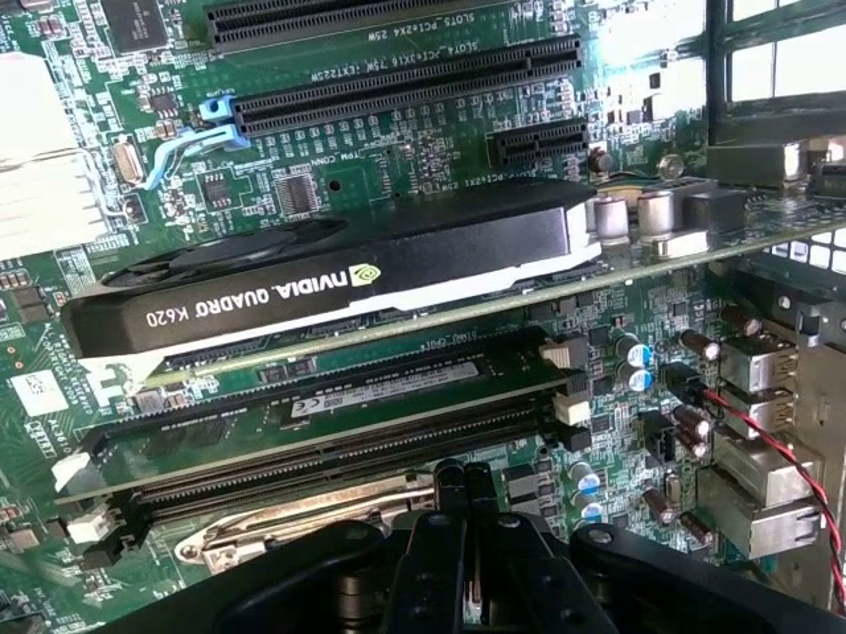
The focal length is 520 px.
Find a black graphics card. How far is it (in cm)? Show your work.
Location: (465, 243)
Edge pixels: (69, 337), (584, 209)
Apparent size = √((584 - 69)² + (337 - 209)²) = 531 px
Actual size ≈ 8.6 cm
Depth = focal length × actual size / apparent size = 520 × 8.6 / 531 = 8.4 cm
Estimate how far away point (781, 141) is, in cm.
12.1
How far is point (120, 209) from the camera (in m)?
0.139
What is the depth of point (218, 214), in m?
0.143
